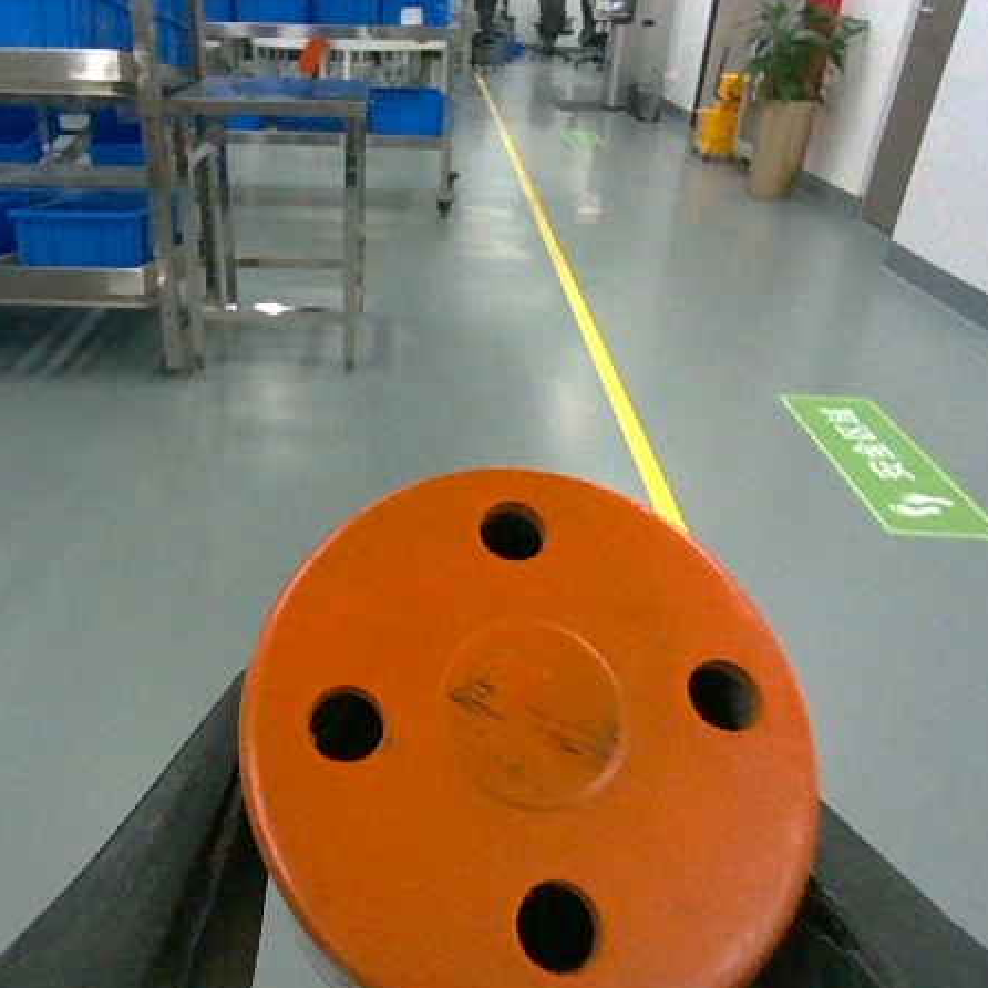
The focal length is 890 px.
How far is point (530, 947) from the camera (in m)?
0.064
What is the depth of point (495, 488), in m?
0.072
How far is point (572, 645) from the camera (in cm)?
6.8
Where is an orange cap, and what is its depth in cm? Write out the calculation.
Pixel: (528, 754)
Opposite edges: (242, 736), (809, 736)
Size in pixels = 809 − 242 = 567 px
Actual size ≈ 4.4 cm
Distance from the camera = focal length × actual size ÷ size in pixels = 890 × 4.4 ÷ 567 = 6.9 cm
